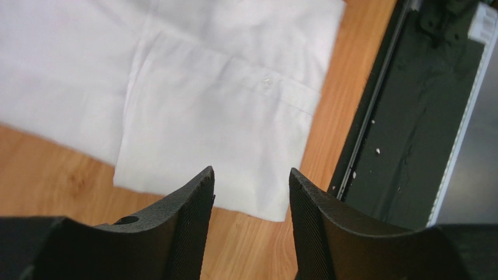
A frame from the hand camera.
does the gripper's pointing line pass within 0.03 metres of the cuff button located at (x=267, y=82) No
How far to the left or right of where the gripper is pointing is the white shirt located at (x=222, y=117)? Left by 0.04 metres
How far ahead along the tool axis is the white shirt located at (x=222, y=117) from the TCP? ~0.13 metres
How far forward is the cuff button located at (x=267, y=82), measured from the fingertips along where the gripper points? ~0.17 metres
